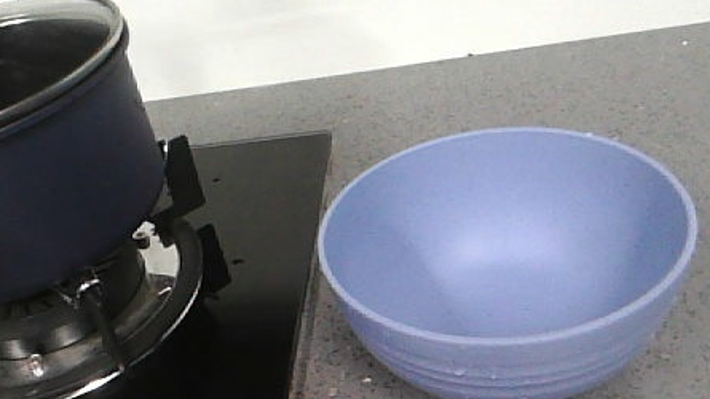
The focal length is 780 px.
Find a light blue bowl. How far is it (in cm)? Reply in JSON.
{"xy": [504, 265], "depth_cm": 39.5}
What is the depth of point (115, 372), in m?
0.395
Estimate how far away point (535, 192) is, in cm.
39.3
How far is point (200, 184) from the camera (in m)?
0.491
